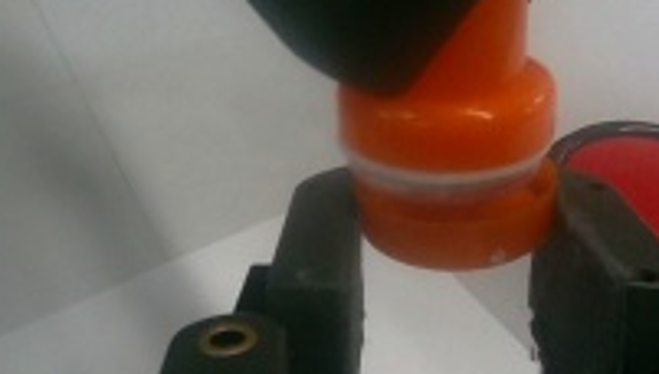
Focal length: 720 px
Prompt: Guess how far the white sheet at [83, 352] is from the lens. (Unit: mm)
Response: approximately 177 mm

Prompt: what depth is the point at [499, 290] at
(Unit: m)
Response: approximately 0.189 m

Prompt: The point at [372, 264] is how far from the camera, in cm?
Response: approximately 19.5 cm

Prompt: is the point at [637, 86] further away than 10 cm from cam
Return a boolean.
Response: true

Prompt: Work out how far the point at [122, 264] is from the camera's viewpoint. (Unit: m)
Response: approximately 0.197 m

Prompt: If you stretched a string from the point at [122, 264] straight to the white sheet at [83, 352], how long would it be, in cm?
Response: approximately 2.8 cm

